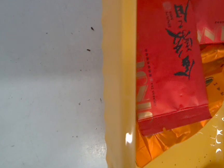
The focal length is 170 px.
Compared with point (9, 70), is point (211, 126) closer to the camera?
Answer: Nope.
Tell me the distance between the camera and point (101, 86). [mm] A rough figure will do.
Answer: 196
Point (8, 35) and point (223, 131): how much farther off is the second one in mm? A rough figure will do.
Answer: 46
From the viewpoint of this shot, is point (76, 1) under 300 mm away?
Answer: Yep.
How far off is point (26, 148) from whoever took this picture in mm? A rough figure will do.
Answer: 195
how far is it point (9, 70) to point (223, 131)
[mm] A rough figure will do.
Answer: 263
Please compute the straight-line distance between point (8, 35) and point (101, 86). [mm] A rough figure will do.
Answer: 104
